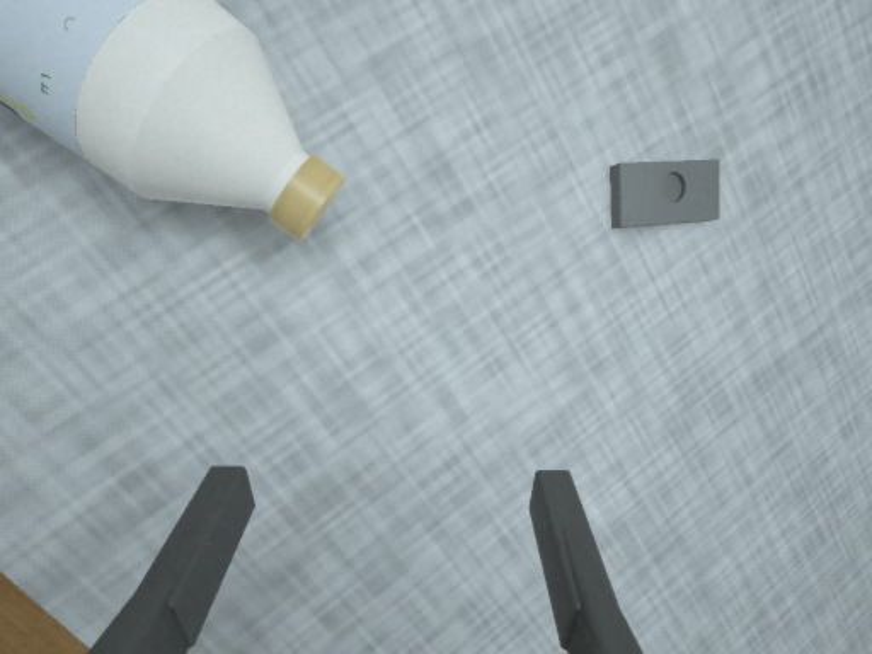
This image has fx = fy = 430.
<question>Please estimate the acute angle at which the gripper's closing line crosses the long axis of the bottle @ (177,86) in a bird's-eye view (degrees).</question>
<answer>35</answer>
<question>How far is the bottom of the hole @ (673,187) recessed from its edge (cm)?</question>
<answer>0.3</answer>
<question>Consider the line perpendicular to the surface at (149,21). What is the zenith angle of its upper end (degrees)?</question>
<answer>16</answer>
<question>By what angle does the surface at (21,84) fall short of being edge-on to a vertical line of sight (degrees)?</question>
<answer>43</answer>
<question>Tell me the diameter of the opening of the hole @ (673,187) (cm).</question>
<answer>1.6</answer>
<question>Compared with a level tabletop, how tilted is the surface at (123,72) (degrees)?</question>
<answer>10</answer>
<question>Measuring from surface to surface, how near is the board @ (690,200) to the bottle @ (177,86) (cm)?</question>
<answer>14.3</answer>
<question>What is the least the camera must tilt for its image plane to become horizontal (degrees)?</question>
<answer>16</answer>
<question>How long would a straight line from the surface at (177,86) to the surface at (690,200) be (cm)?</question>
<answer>23.9</answer>
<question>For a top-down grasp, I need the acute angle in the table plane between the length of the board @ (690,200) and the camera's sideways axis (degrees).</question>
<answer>5</answer>
